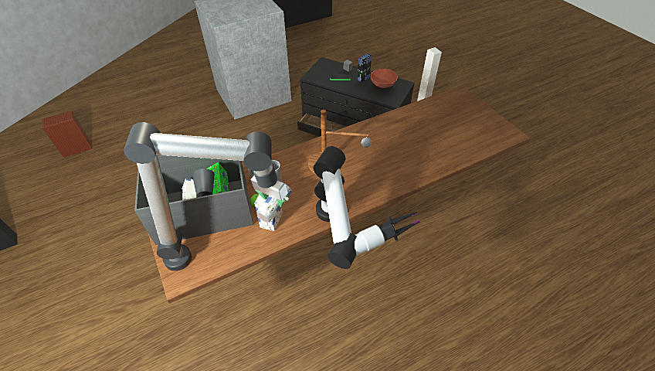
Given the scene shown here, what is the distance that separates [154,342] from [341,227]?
134.5 cm

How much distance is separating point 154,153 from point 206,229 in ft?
1.87

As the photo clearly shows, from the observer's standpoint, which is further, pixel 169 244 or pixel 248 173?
pixel 248 173

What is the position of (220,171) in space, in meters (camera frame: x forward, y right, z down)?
(1.608, -0.434, -0.058)

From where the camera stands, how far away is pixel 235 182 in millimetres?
1748

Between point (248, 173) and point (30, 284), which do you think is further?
point (30, 284)

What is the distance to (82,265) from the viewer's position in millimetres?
2336

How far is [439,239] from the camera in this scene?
2.44 metres

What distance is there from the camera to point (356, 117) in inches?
108.13

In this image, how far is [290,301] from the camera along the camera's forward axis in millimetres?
2184

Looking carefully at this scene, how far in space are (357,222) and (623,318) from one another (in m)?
1.52

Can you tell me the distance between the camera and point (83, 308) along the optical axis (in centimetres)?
216.4

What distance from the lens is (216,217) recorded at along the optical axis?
151.1 cm

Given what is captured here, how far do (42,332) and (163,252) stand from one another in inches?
50.06

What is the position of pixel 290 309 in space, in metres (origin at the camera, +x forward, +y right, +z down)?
(2.152, -0.203, 0.672)

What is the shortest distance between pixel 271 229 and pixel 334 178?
37.1 cm

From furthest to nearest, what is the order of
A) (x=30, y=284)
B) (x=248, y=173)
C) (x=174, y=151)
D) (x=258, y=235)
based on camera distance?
1. (x=30, y=284)
2. (x=248, y=173)
3. (x=258, y=235)
4. (x=174, y=151)

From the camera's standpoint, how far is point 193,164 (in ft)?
5.32

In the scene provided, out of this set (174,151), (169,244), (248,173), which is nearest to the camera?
(174,151)

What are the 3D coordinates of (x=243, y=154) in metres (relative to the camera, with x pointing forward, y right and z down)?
(1.074, -0.227, -0.085)

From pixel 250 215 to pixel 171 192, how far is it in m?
0.41

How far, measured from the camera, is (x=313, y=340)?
2.04 m
